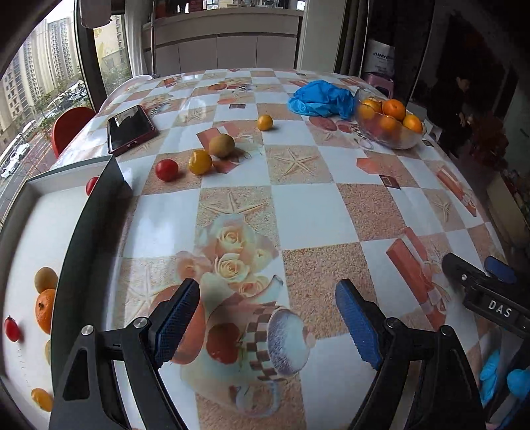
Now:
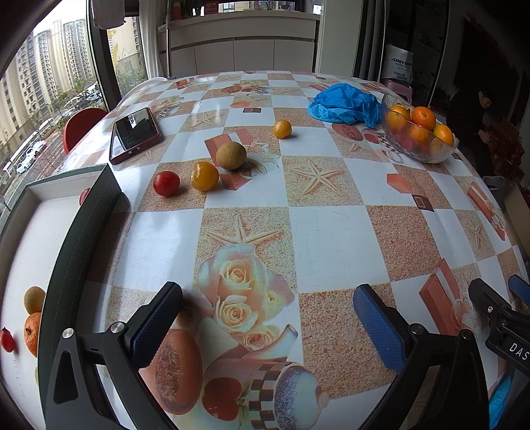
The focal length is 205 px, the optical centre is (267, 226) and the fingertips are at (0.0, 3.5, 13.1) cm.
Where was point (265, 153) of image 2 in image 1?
[250, 143]
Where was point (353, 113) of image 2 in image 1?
[329, 107]
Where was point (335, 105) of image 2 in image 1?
[312, 100]
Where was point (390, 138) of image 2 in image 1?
[362, 128]
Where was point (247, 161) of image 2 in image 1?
[235, 150]
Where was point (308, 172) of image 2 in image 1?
[287, 158]
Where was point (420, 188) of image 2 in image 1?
[388, 169]
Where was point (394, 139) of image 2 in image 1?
[365, 128]
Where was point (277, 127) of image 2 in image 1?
[260, 121]
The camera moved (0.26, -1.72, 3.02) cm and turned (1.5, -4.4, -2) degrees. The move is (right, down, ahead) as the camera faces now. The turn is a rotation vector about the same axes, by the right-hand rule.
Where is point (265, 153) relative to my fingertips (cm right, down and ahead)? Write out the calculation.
In image 1: (250, 143)
Lens distortion: small
Corrected for the turn = (250, 143) rotated by (-1.5, 4.4, 2) degrees = (269, 149)
Parallax in x = 269 - 265 = 4 px, too small to triangulate
Estimated depth ≈ 19.0 cm
Right of the camera ≈ -0.2 cm
Down from the camera ≈ -7.1 cm
Offset = (right, down, depth) - fingertips = (-0.2, -7.1, 19.0) - (0.0, 3.5, 13.1) = (-0.2, -10.6, 5.9) cm
Between the fingers? no
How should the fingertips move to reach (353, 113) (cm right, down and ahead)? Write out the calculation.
In image 1: (329, 107)
Lens distortion: too large to triangulate
Estimated depth ≈ 23.0 cm
Right of the camera ≈ 11.7 cm
Down from the camera ≈ -15.3 cm
Offset = (right, down, depth) - fingertips = (11.7, -15.3, 23.0) - (0.0, 3.5, 13.1) = (11.7, -18.8, 9.9) cm
Between the fingers? no
